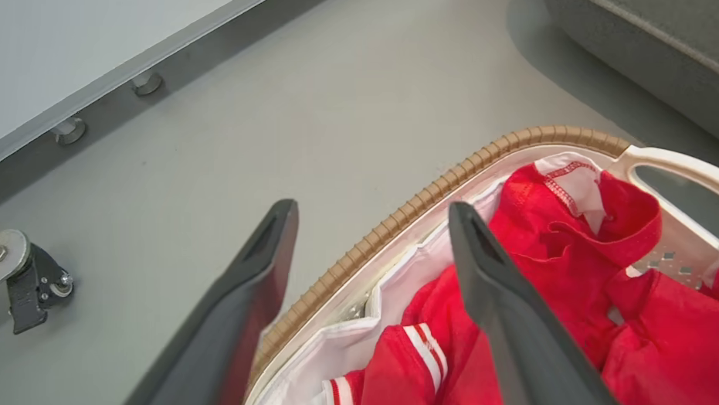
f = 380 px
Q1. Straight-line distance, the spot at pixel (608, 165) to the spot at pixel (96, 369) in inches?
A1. 17.3

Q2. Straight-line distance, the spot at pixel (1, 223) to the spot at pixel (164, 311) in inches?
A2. 9.5

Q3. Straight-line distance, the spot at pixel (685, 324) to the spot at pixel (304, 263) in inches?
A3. 11.0

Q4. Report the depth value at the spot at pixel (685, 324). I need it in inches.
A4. 7.6

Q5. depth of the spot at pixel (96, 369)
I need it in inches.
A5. 13.3

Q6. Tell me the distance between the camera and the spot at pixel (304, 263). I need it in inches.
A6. 14.2

